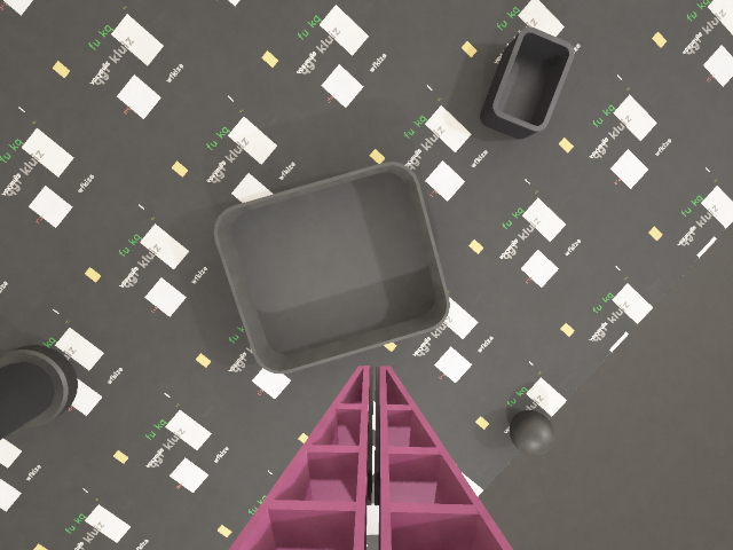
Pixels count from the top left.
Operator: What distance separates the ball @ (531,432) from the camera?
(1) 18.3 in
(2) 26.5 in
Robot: (1)
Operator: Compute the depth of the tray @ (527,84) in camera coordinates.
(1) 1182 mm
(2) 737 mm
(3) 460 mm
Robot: (3)
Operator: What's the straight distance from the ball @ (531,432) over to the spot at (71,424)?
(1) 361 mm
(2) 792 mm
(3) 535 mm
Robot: (3)
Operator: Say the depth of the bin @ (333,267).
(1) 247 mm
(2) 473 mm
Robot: (2)
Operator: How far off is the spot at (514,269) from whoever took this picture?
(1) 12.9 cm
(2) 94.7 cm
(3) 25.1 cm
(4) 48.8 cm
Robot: (4)
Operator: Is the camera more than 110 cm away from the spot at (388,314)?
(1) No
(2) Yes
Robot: (1)
